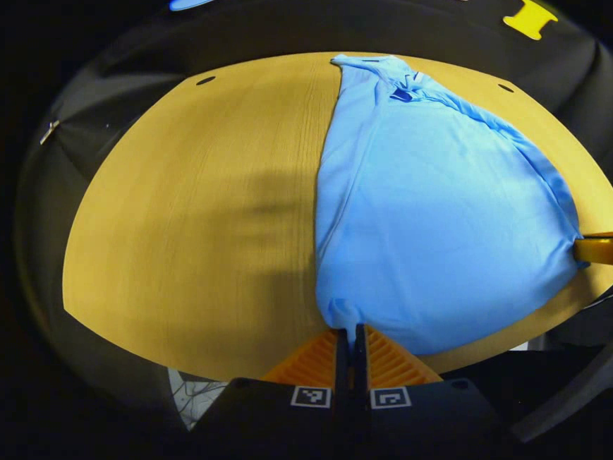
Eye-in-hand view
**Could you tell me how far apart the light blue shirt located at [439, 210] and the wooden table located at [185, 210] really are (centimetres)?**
24.8 cm.

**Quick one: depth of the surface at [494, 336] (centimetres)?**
11.6 cm.

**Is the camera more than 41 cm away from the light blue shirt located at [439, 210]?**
No.

